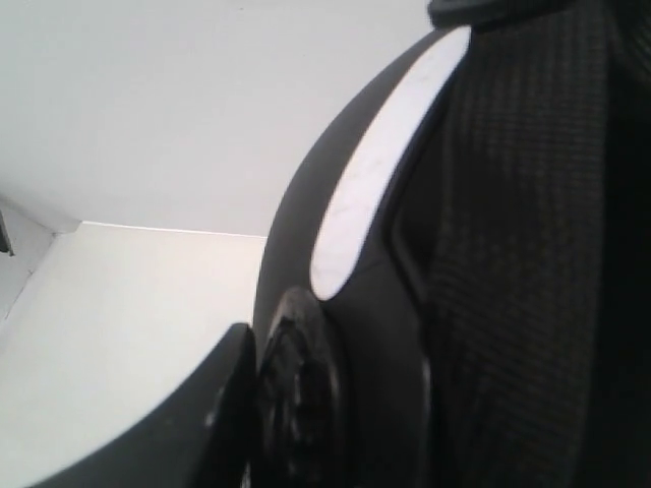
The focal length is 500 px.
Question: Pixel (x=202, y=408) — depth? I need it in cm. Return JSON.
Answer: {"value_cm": 7.9}

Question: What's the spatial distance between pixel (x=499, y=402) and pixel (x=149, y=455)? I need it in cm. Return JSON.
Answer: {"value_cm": 4.6}

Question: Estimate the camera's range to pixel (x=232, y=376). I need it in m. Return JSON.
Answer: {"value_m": 0.089}

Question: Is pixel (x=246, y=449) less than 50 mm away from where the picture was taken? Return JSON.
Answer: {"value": false}

